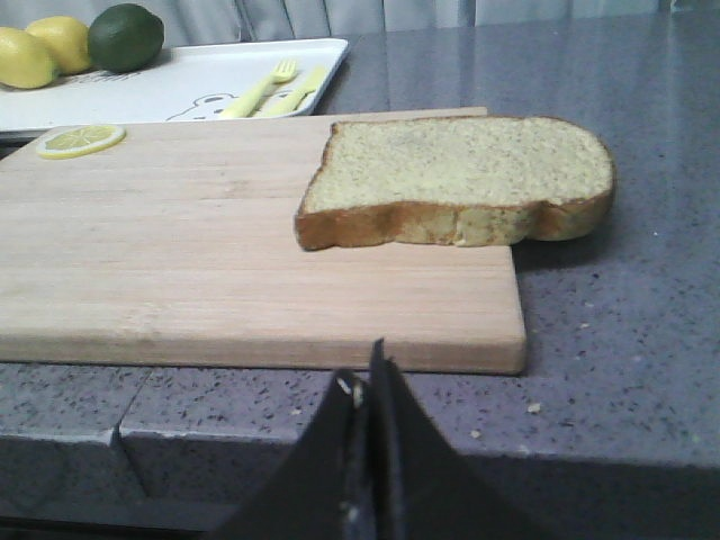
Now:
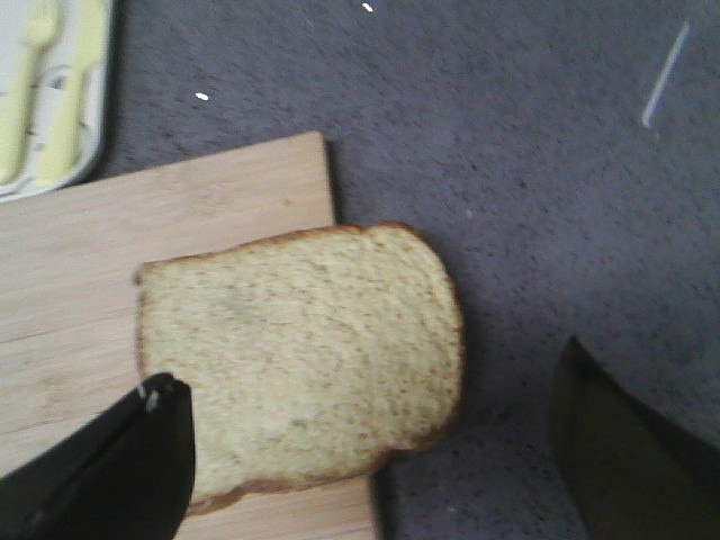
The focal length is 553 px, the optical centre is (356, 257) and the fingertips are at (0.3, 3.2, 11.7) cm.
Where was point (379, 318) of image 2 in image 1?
[534, 150]
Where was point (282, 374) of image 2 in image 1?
[445, 164]
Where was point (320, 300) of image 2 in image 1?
[482, 140]
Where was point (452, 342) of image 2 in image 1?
[603, 166]
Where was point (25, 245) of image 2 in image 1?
[241, 133]
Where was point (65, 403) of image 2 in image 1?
[246, 192]
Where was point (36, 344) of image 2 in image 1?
[233, 168]
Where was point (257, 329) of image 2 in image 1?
[426, 147]
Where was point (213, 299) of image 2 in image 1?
[392, 136]
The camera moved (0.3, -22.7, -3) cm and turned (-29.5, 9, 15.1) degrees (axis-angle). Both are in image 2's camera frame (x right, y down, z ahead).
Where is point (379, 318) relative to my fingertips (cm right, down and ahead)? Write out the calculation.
Same point in image 1: (534, 150)
Lens distortion: small
Without the rotation = (534, 150) rotated by (29.5, -9, -15.1) degrees = (393, -248)
Disparity in y = -248 - 318 = -566 px
Pixels from centre = -248 - 257 = -505 px
Depth = (focal length * move down - pixels from centre * move ahead) / disparity = (553 * (-22.7) - (-505) * (-3)) / (-566) = (-12553.1 - 1515) / (-566) = -14068.1 / (-566) = 24.9 cm
Right of the camera = (x - centre x) * depth / focal length = (379 - 356) * 24.9 / 553 = 1.0 cm
Down from the camera = (y - centre y) * depth / focal length = (318 - 257) * 24.9 / 553 = 2.7 cm
From the fingertips = (right, down, depth) - fingertips = (1.0, 2.7, 24.9) - (0.3, 3.2, 11.7) = (0.7, -0.5, 13.2) cm
Is that point where the fingertips would close? no
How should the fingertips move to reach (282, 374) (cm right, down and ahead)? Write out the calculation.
Same point in image 1: (445, 164)
Lens distortion: small
Without the rotation = (445, 164) rotated by (29.5, -9, -15.1) degrees = (289, -200)
Disparity in y = -200 - 374 = -574 px
Pixels from centre = -200 - 257 = -457 px
Depth = (focal length * move down - pixels from centre * move ahead) / disparity = (553 * (-22.7) - (-457) * (-3)) / (-574) = (-12553.1 - 1371) / (-574) = -13924.1 / (-574) = 24.3 cm
Right of the camera = (x - centre x) * depth / focal length = (282 - 356) * 24.3 / 553 = -3.3 cm
Down from the camera = (y - centre y) * depth / focal length = (374 - 257) * 24.3 / 553 = 5.1 cm
From the fingertips = (right, down, depth) - fingertips = (-3.3, 5.1, 24.3) - (0.3, 3.2, 11.7) = (-3.6, 1.9, 12.6) cm
Is that point where the fingertips would close? no
